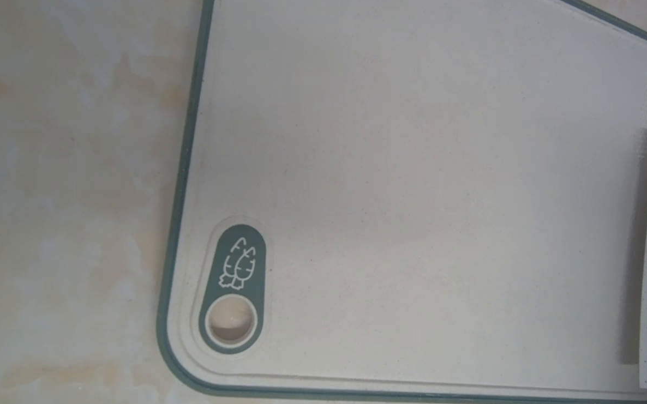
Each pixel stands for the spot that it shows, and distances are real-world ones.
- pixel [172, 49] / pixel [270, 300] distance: 137 millimeters
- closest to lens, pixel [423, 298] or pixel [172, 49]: pixel [172, 49]
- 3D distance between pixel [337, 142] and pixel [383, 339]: 117 millimeters
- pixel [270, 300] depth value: 203 millimeters
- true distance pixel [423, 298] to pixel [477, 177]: 86 millimeters
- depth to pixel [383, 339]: 223 millimeters
